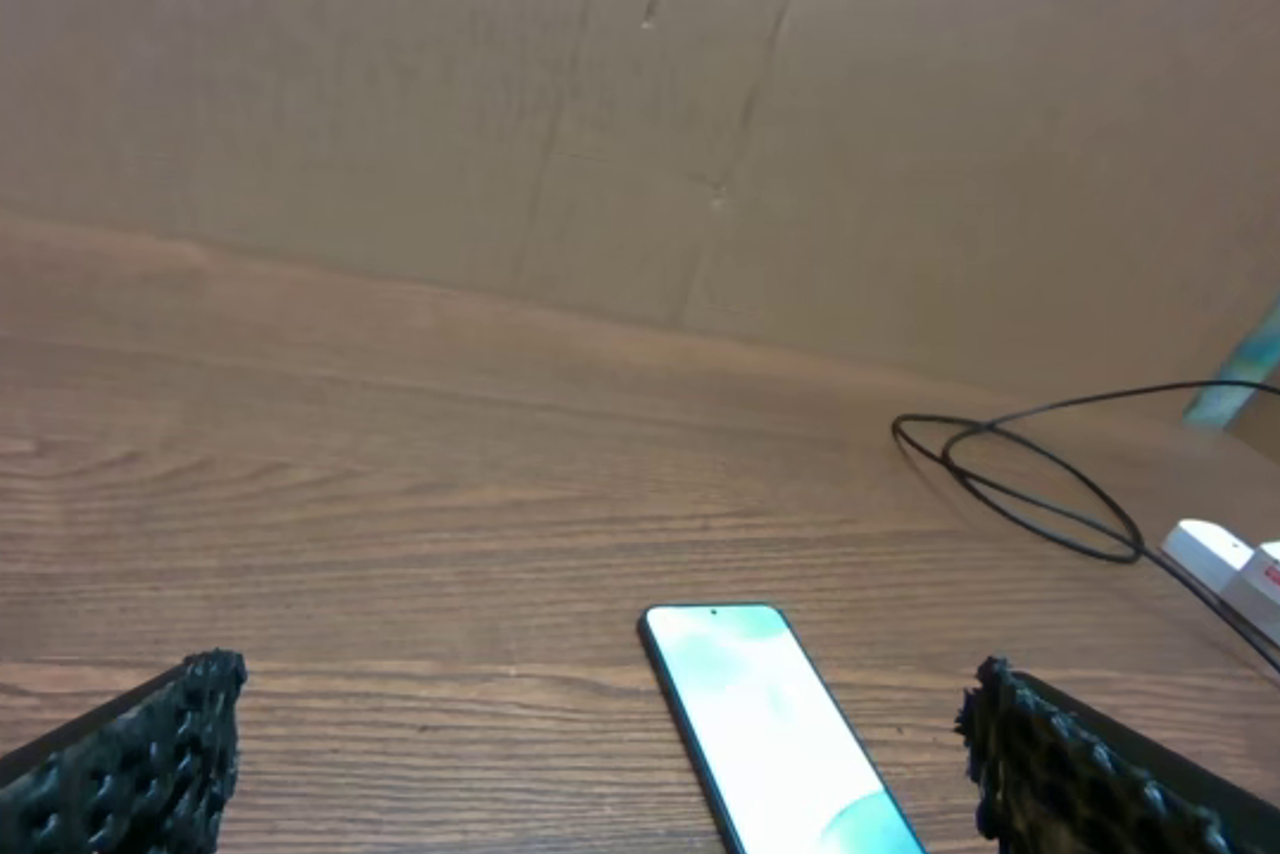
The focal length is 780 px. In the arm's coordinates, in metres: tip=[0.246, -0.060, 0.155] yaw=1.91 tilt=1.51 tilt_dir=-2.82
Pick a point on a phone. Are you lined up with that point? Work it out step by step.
Phone: pixel (798, 798)
Spot straight below the gripper: below the picture
Gap right in the picture ≈ 0.124 m
Gap up in the picture ≈ 0.116 m
Picture right, in the arm's axes = (cos(yaw), sin(yaw)) = (cos(1.91), sin(1.91)) = (-0.333, 0.943)
Picture up, in the arm's axes = (-sin(yaw), cos(yaw)) = (-0.943, -0.333)
Move = gap right * picture right + gap up * picture up = 0.124 * (-0.333, 0.943) + 0.116 * (-0.943, -0.333) = (-0.151, 0.078) m
New position = tip + move = (0.246, -0.060) + (-0.151, 0.078) = (0.095, 0.018) m
Distance to move = sqrt((-0.151)^2 + 0.078^2) = 0.170 m
Lined up (within 0.02 m)? 0.170 >= 0.02, so no
